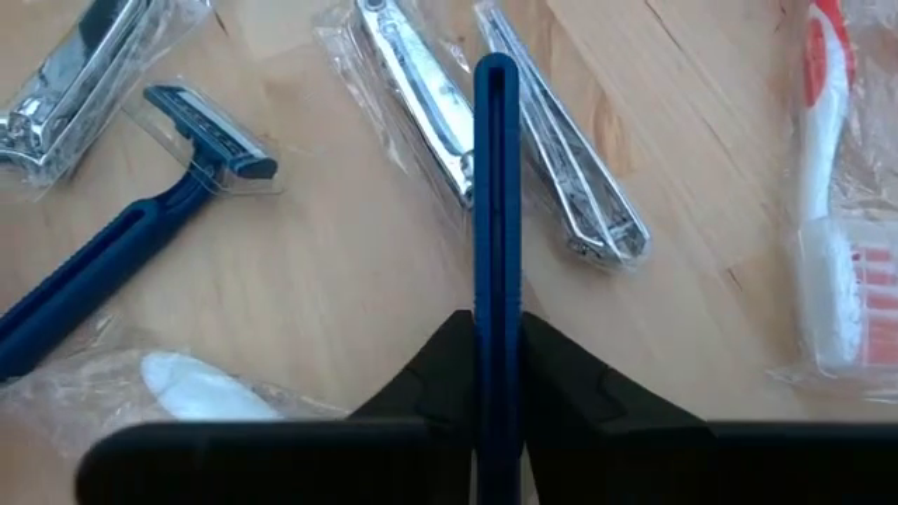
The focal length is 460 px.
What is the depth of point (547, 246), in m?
0.12
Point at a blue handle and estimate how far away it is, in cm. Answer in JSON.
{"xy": [73, 292], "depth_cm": 10.8}
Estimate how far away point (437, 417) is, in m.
0.06
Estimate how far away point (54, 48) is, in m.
0.12
